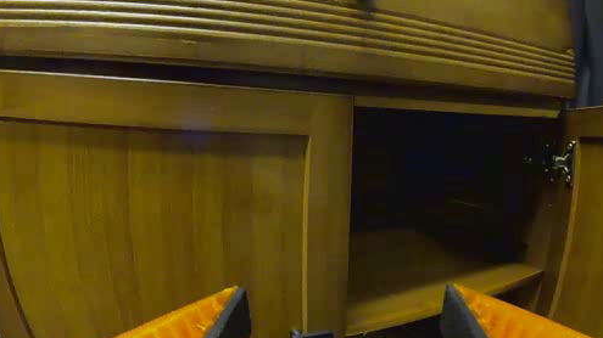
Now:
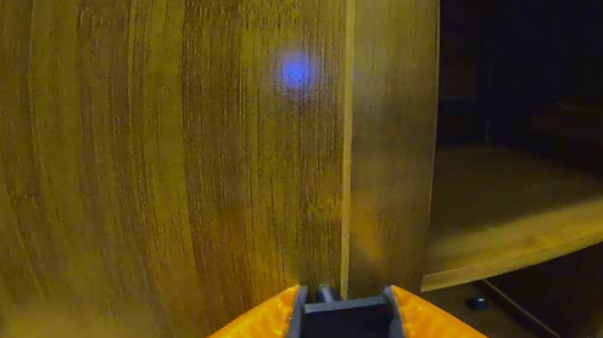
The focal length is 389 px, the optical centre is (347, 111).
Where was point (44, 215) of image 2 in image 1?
[133, 301]
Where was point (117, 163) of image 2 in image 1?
[183, 273]
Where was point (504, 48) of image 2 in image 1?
[414, 150]
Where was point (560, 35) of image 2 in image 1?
[457, 146]
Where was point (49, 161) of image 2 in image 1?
[140, 272]
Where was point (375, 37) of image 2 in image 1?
[320, 208]
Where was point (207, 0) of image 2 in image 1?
[233, 192]
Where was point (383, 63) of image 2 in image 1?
[323, 221]
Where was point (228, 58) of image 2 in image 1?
[244, 222]
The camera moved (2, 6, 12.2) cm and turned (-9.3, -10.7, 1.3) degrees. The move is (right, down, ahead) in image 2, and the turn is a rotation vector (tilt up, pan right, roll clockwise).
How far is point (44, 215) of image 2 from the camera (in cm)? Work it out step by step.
Same point in image 1: (133, 301)
Lens distortion: too large to triangulate
Estimated depth ≈ 10.7 cm
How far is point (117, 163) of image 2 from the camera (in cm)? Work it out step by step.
Same point in image 1: (183, 273)
Lens distortion: too large to triangulate
Estimated depth ≈ 11.4 cm
